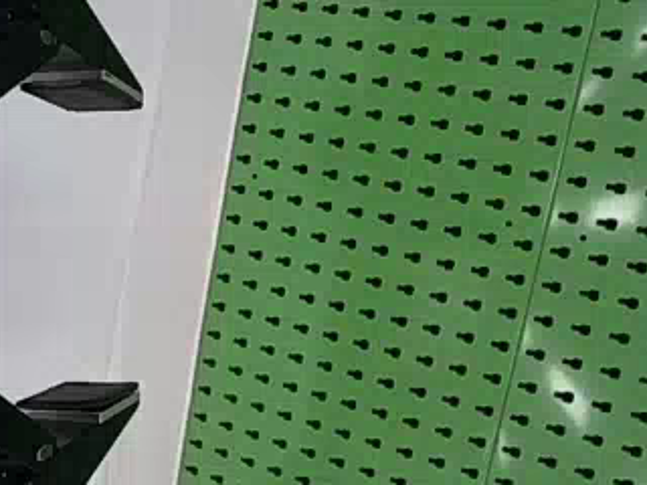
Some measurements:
> Please compute the straight-line distance between the spot at pixel (643, 203) and the spot at pixel (150, 447). In inches, please. Number only.
30.8
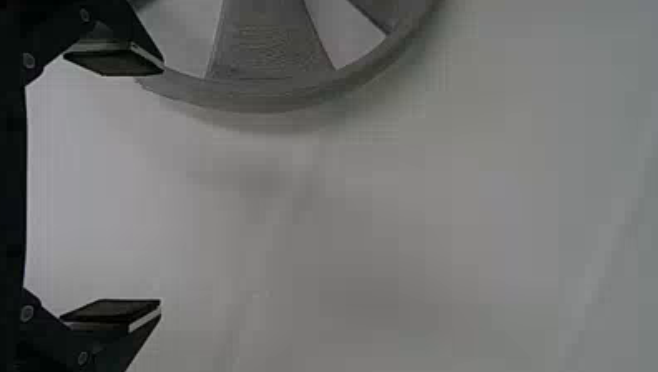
> Please compute the straight-line distance between the spot at pixel (181, 186) and the spot at pixel (67, 123). In inches, please. Number only.
3.7
